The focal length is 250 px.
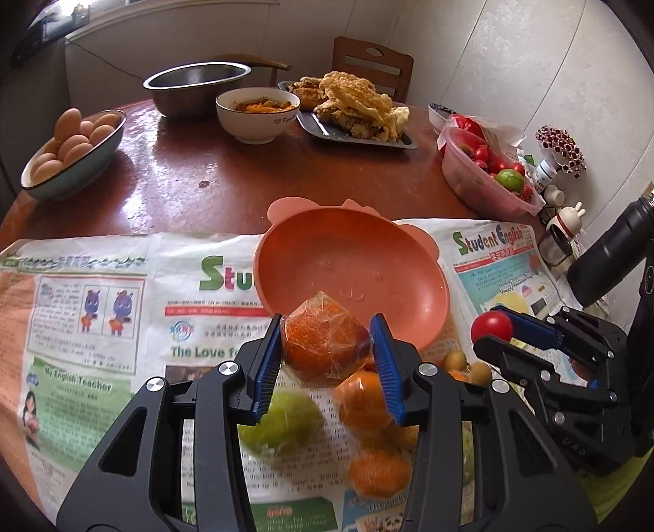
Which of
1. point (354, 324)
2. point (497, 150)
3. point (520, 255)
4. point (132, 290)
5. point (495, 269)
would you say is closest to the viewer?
point (354, 324)

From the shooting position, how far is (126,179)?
22.0 cm

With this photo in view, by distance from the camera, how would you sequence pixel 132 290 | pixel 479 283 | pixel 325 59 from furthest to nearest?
pixel 325 59 > pixel 479 283 > pixel 132 290

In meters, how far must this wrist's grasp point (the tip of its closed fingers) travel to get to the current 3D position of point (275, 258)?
0.08

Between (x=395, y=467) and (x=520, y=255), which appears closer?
(x=395, y=467)

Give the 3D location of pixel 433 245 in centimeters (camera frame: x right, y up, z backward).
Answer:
(10.2, 1.6, -22.6)

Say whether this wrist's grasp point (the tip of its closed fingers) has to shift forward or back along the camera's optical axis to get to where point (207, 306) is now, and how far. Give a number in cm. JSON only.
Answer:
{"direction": "forward", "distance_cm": 3.4}

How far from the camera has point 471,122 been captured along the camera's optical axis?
0.38m

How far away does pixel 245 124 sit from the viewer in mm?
257

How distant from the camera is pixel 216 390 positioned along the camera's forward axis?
0.07 metres

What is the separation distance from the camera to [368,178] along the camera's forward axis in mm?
311

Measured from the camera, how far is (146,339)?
0.14 metres

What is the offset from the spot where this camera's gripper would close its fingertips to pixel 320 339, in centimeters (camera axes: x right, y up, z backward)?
(-0.2, 0.4, 3.4)

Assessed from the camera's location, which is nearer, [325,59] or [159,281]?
[159,281]

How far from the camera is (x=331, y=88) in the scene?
34.0cm

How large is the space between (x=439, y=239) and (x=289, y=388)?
0.22 m

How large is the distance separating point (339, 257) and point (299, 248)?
0.121 ft

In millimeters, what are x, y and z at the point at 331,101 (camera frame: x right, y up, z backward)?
(7, 256, -344)

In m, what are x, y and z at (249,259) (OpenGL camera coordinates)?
(-0.062, 0.002, -0.195)

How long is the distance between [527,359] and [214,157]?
35.3 cm

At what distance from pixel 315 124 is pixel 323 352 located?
38.5 cm

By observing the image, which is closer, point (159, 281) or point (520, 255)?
point (159, 281)

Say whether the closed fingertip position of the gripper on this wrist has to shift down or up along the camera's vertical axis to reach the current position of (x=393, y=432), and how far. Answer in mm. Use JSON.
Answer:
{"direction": "down", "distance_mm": 74}

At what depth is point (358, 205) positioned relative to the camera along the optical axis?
9.04 inches

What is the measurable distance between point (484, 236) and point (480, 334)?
0.22 metres

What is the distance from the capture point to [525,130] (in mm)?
589

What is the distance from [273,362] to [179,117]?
400 millimetres
